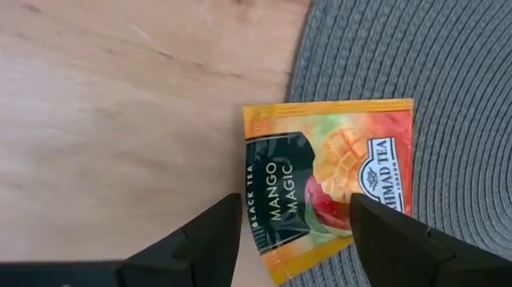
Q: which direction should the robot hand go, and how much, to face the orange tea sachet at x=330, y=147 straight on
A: 0.011 metres right / 0.024 metres up.
